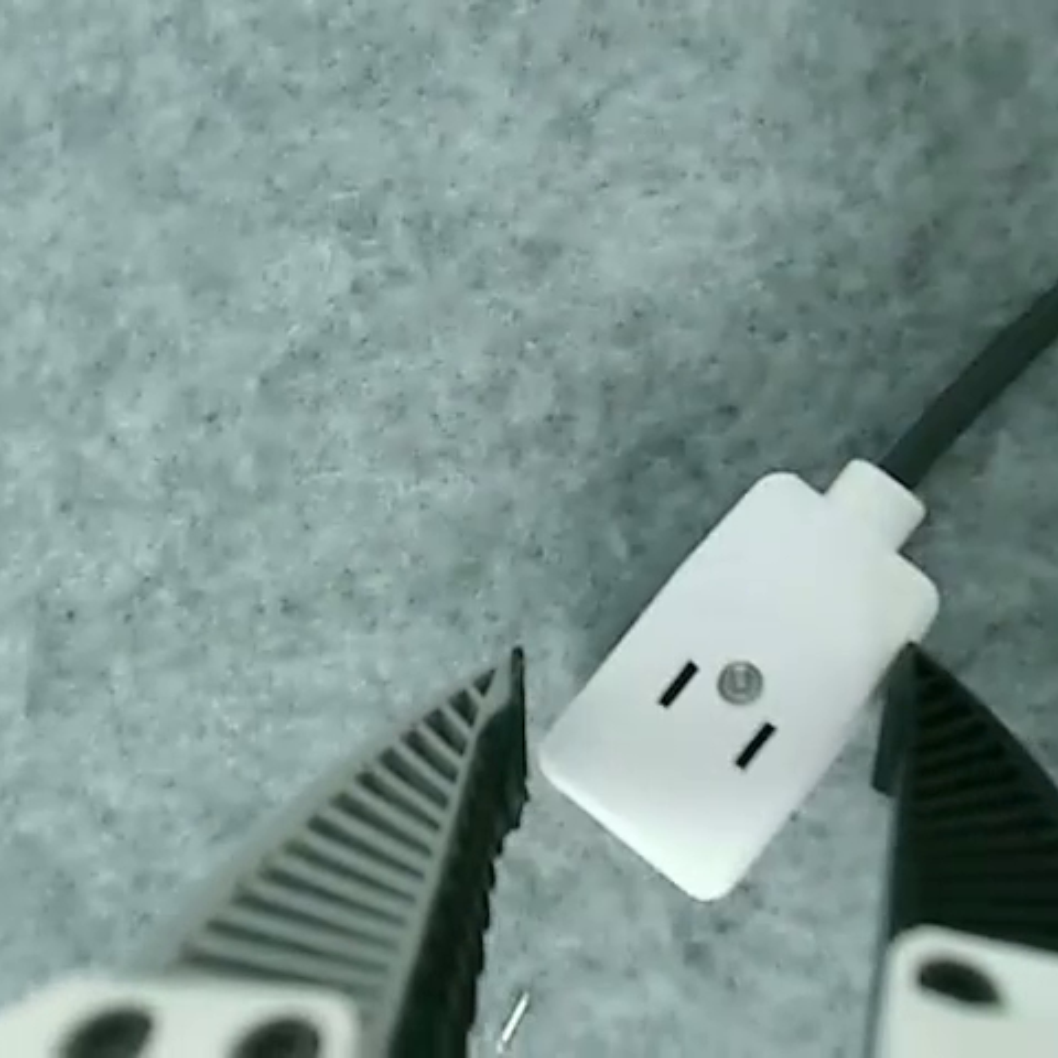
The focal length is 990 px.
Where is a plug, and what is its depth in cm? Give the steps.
Position in the image: (730, 695)
Opposite edges: (619, 837), (898, 484)
Size in pixels = sqrt((898 - 619)**2 + (837 - 484)**2) = 450 px
Real size ~ 5.6 cm
Distance = focal length * real size / size in pixels = 990 * 5.6 / 450 = 12.3 cm
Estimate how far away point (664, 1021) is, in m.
0.144
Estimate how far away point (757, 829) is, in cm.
12.2
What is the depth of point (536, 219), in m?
0.143
